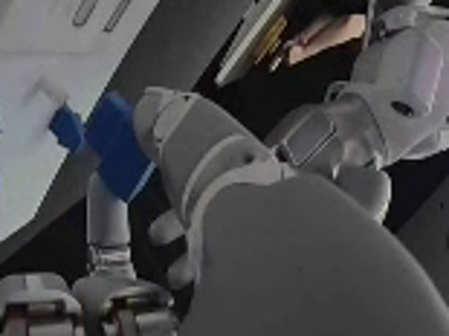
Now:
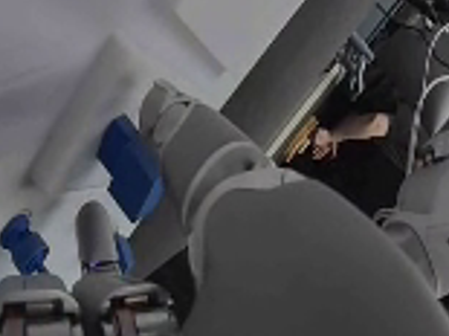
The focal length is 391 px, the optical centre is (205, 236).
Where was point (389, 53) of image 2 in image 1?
out of view
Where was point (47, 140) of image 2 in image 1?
out of view
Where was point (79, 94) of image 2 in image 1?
out of view
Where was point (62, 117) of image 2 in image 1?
out of view
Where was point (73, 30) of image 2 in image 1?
out of view
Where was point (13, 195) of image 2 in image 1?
out of view
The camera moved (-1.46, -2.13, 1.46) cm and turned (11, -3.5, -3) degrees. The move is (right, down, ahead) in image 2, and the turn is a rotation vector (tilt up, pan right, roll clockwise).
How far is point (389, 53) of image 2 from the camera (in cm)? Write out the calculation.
Match in image 1: out of view, so can't triangulate
Estimated depth ≈ 140.2 cm
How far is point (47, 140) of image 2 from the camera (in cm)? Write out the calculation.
Match in image 1: out of view, so can't triangulate
Estimated depth ≈ 11.7 cm
